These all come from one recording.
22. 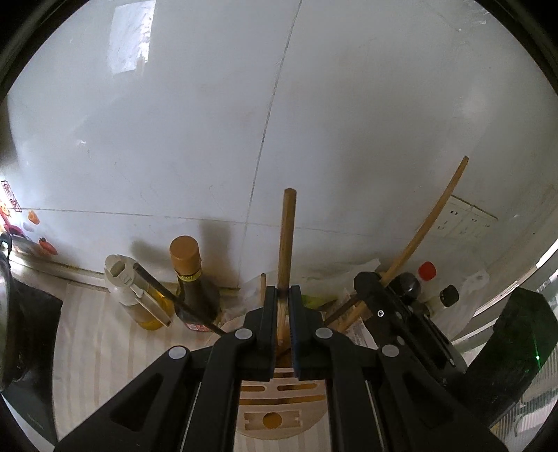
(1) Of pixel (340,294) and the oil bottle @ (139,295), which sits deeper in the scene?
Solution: pixel (340,294)
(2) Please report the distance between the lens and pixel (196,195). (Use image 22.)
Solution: 209mm
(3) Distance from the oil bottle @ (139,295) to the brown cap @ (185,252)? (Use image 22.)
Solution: 102mm
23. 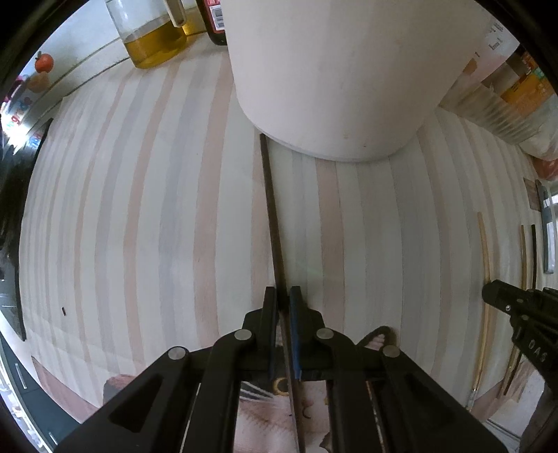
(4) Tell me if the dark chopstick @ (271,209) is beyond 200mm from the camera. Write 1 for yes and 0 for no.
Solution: 0
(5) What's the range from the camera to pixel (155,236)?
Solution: 126mm
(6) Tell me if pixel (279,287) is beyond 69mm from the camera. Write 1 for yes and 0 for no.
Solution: 1
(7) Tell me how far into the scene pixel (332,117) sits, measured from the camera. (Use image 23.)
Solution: 91mm
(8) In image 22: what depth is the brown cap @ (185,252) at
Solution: 199mm
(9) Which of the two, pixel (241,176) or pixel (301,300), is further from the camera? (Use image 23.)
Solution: pixel (241,176)
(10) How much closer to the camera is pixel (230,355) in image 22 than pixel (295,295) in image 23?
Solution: 42mm
